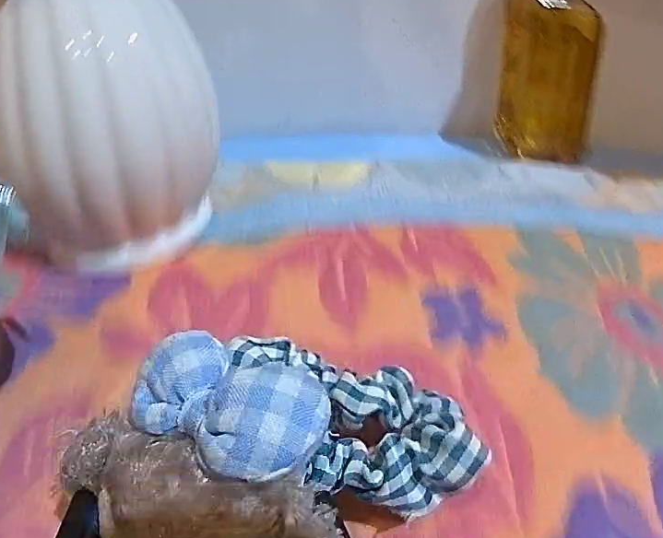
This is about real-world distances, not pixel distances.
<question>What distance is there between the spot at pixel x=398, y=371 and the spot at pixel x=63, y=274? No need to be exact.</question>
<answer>That's roughly 0.15 metres.</answer>
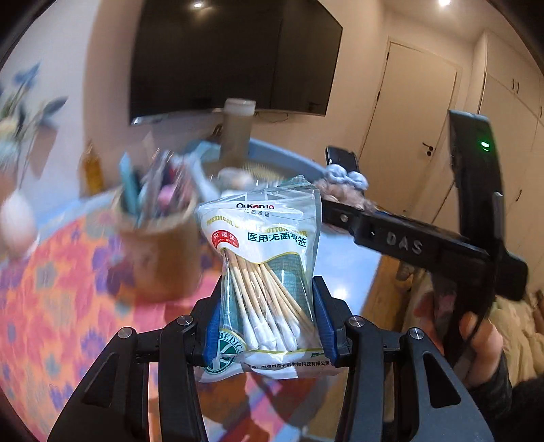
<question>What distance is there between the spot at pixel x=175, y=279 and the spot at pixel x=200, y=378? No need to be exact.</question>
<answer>That's roughly 0.14 metres.</answer>
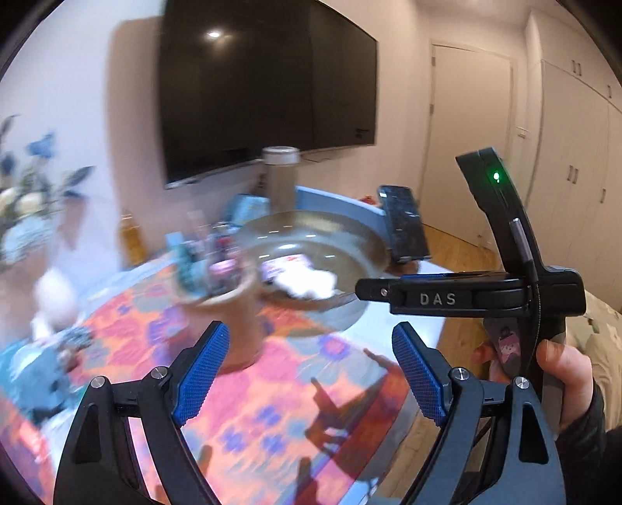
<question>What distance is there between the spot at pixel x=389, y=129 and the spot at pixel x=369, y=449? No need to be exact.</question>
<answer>That's roughly 1.55 metres.</answer>
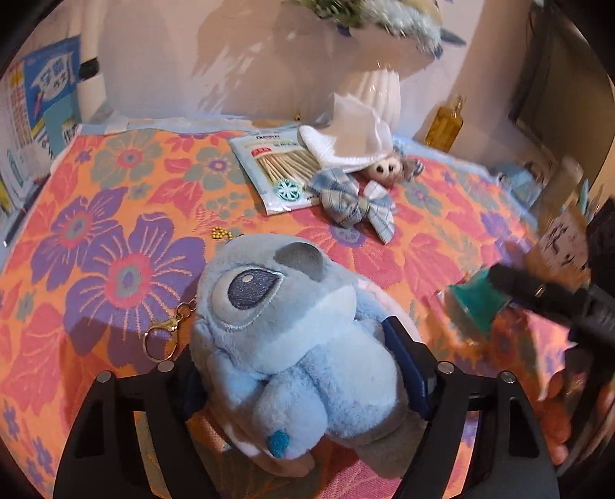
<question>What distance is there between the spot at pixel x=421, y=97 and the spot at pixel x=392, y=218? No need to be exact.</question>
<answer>That's roughly 0.33 metres.</answer>
